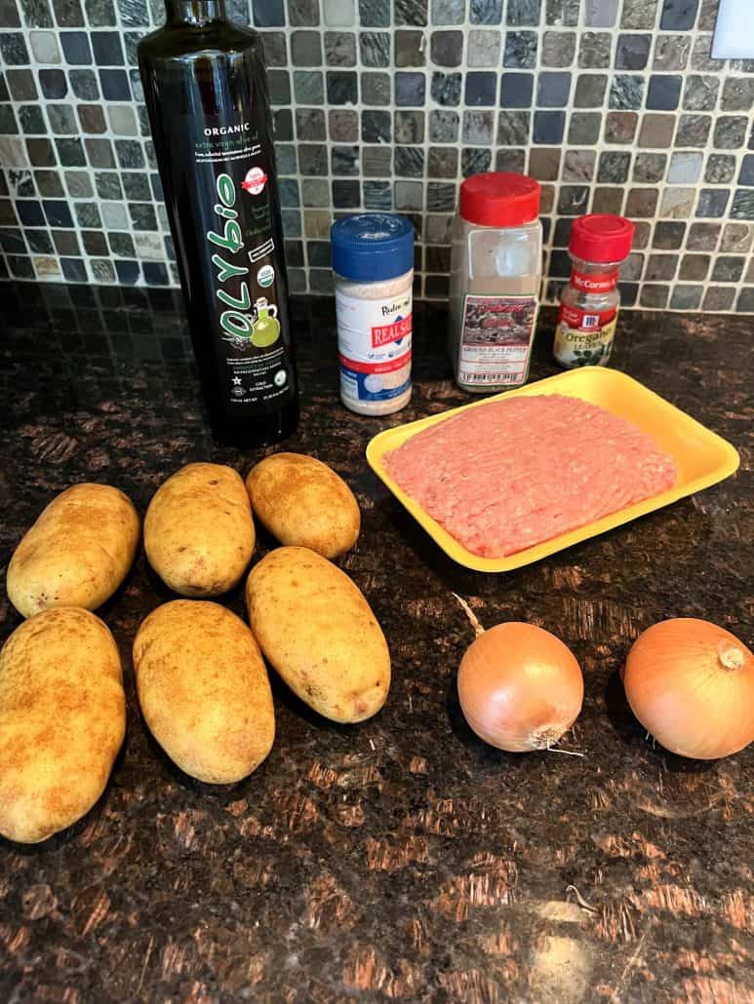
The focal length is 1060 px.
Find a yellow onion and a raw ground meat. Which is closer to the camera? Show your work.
Yellow onion: at (520, 686), depth ≈ 58.6 cm
Raw ground meat: at (528, 470), depth ≈ 74.0 cm
Depths: 58.6 < 74.0
Answer: yellow onion
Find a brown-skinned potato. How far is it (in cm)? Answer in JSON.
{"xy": [319, 634], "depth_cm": 60.6}
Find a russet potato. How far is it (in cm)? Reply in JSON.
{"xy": [204, 690], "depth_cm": 57.8}
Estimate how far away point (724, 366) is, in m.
0.89
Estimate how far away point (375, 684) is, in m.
0.60
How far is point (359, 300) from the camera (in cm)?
77.9
